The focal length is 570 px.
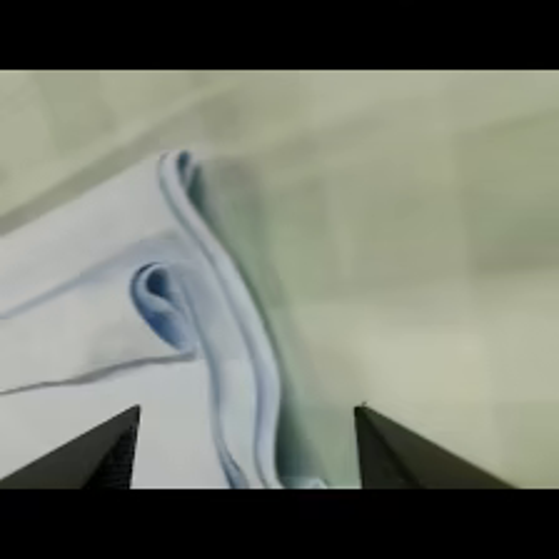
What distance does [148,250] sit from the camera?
0.790 feet

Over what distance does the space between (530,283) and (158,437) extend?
19.9cm

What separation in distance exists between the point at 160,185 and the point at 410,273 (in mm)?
101

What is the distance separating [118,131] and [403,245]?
0.119 m

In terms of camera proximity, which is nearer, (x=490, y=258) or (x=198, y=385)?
(x=490, y=258)

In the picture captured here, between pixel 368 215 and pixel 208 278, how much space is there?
0.243 feet

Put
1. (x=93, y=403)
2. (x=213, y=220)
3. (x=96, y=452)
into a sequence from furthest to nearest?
(x=93, y=403)
(x=213, y=220)
(x=96, y=452)

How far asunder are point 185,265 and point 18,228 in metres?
0.107

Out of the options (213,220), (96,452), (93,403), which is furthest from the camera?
(93,403)

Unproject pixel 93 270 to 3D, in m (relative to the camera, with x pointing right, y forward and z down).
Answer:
(-0.070, 0.267, -0.019)

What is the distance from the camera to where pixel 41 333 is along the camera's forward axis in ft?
1.036

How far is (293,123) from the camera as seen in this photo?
181mm

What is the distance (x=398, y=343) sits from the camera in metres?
0.193

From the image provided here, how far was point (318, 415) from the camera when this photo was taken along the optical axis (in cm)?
22.7

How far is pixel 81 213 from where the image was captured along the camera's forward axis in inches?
10.07

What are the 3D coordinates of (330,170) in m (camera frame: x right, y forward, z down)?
(0.028, 0.181, -0.044)

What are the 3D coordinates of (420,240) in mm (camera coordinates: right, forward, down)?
(54, 174, -21)

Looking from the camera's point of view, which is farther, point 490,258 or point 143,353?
point 143,353

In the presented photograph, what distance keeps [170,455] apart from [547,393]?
0.187m

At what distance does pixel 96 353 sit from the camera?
0.295 m

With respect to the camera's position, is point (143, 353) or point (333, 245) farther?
point (143, 353)

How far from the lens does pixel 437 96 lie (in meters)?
0.154

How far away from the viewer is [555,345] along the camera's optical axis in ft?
0.538
